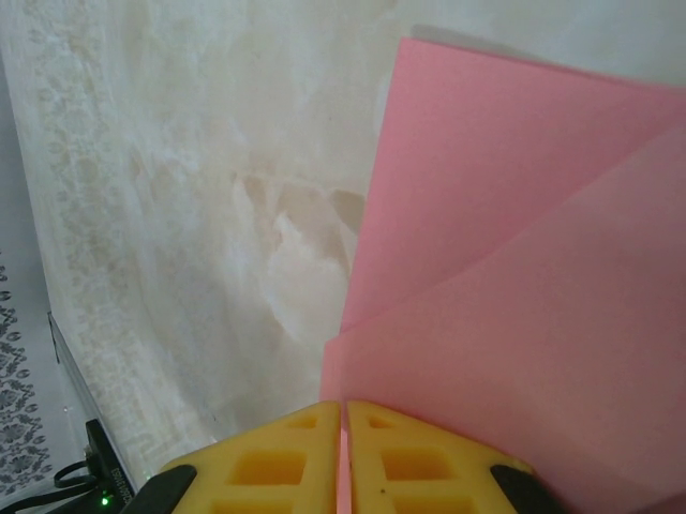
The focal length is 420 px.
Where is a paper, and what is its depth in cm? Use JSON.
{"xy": [520, 261], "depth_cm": 5.8}
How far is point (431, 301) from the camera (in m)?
0.071
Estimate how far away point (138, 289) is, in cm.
20.6
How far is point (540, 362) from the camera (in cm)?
5.8
